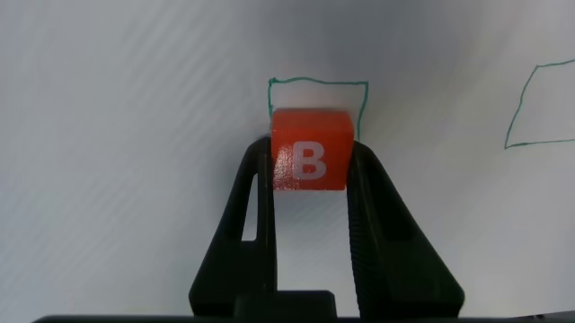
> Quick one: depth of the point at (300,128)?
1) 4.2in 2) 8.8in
1)
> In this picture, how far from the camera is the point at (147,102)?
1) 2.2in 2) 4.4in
2)
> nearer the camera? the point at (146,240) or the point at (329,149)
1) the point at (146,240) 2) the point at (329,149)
2)
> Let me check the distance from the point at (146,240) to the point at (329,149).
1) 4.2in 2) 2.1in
1)
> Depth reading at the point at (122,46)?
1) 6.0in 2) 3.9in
2)
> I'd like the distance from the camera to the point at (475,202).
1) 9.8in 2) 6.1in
2)
